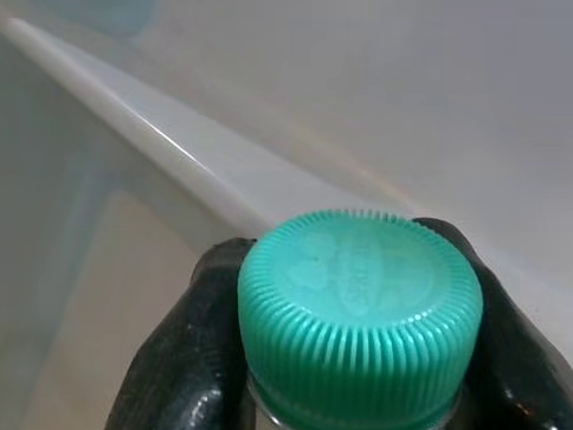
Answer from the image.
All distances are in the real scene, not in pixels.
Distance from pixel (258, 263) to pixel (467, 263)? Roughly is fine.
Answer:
0.03 metres.
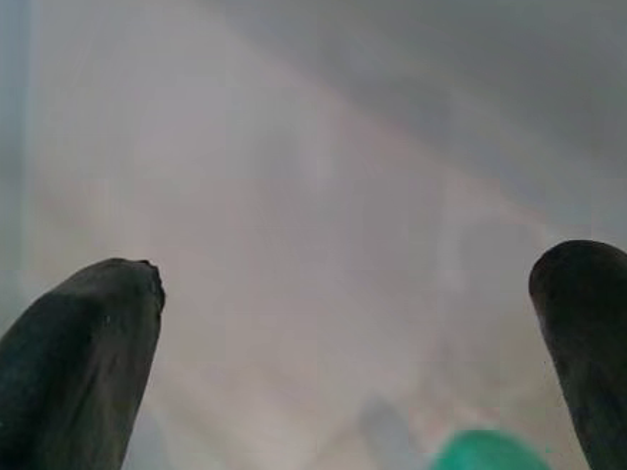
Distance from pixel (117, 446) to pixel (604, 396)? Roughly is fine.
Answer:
0.07 metres.
